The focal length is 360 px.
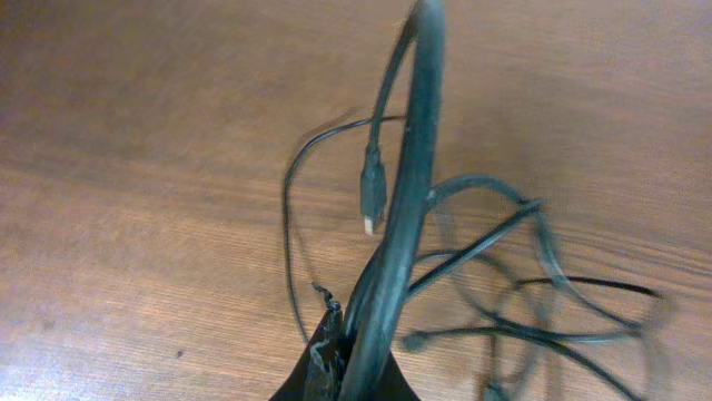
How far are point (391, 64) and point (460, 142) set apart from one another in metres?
0.09

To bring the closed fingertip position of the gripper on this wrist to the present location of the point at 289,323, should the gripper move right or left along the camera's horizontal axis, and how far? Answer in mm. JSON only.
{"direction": "left", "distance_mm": 46}

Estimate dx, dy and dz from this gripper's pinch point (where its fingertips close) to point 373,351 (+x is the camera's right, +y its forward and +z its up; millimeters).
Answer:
(4, -33, 8)

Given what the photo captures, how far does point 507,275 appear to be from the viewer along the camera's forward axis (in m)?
0.27

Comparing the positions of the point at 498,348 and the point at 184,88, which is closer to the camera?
the point at 498,348

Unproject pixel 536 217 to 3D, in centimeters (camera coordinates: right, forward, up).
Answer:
(14.2, 28.4, -1.3)

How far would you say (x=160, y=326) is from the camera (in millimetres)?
243

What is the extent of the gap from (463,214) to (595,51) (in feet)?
0.67

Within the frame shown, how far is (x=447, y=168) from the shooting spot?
11.30 inches

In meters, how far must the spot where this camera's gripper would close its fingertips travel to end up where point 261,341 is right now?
0.18

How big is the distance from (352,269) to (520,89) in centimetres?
21.0

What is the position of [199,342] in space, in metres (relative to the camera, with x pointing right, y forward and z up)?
(-0.106, 0.243, -0.095)

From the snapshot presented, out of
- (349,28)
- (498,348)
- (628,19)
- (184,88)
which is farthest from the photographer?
(628,19)

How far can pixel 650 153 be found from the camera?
12.07 inches

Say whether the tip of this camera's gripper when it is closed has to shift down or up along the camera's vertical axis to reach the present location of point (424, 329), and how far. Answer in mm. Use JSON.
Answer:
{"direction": "down", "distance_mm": 58}

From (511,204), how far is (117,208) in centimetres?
29.5

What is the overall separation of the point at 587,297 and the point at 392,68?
23.7 centimetres

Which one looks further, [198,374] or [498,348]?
[498,348]

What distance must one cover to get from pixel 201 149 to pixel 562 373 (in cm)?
31.3

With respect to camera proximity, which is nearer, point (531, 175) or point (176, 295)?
point (176, 295)

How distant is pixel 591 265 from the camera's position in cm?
27.9

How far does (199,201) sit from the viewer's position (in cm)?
26.4

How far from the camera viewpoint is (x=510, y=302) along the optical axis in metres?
0.27

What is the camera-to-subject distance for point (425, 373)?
0.25m

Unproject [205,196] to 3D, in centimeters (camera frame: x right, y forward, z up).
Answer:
(-11.2, 26.5, 0.3)

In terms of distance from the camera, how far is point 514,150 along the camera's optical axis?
0.30 meters

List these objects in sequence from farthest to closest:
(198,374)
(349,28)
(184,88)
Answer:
(349,28) → (184,88) → (198,374)
